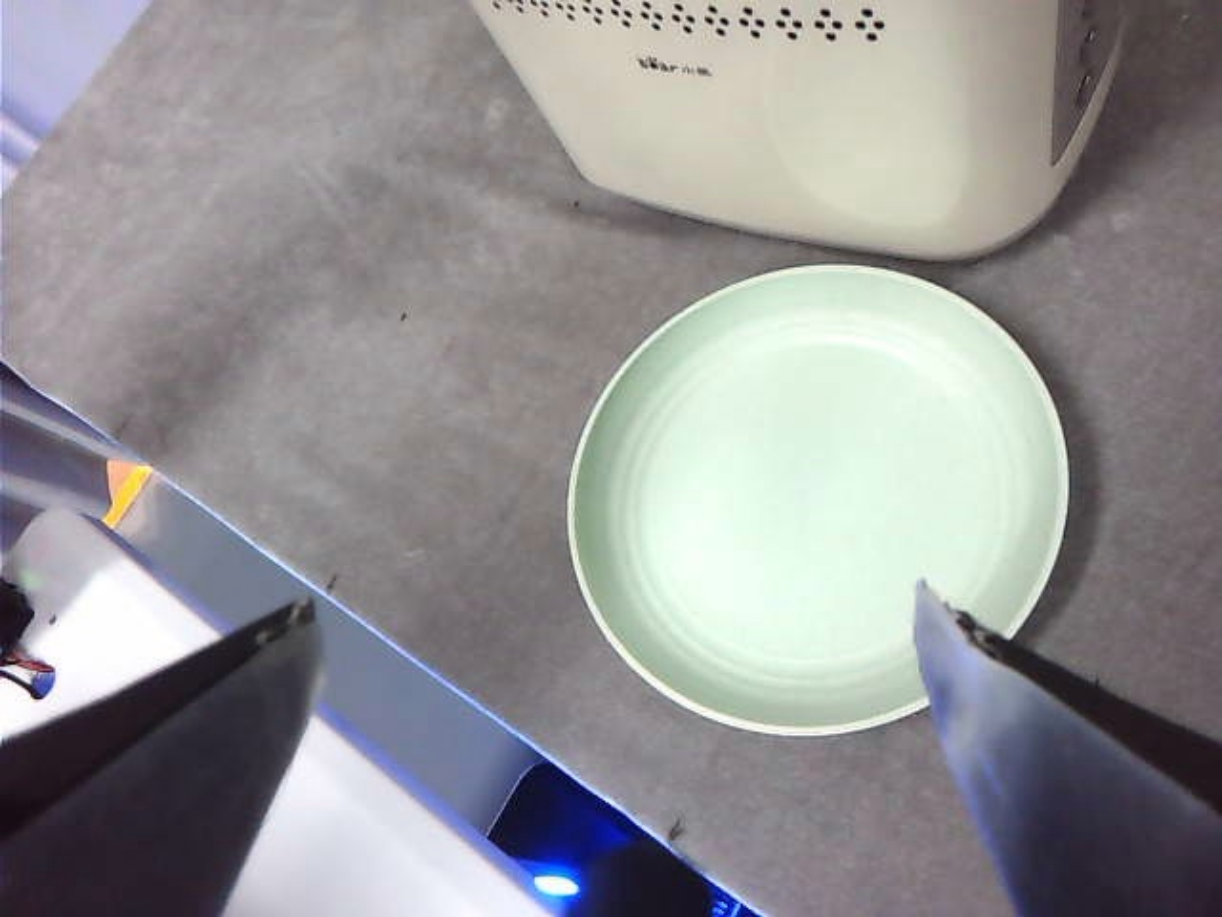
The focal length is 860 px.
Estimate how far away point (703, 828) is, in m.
0.337
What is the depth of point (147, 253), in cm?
61.8
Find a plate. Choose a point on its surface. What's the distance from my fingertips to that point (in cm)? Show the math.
Where the fingertips would meet: at (625, 622), depth ≈ 13.4 cm
Plate: at (821, 497), depth ≈ 36.4 cm
Forward = object depth − fingertip depth = 36.4 − 13.4 = 23.0 cm
Right of the fingertips ≈ 8.3 cm
Down from the fingertips ≈ -0.8 cm
Straight-line distance = √(forward² + right² + down²) = √(23.0² + 8.3² + (-0.8)²) = 24.5 cm
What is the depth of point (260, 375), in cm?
52.6
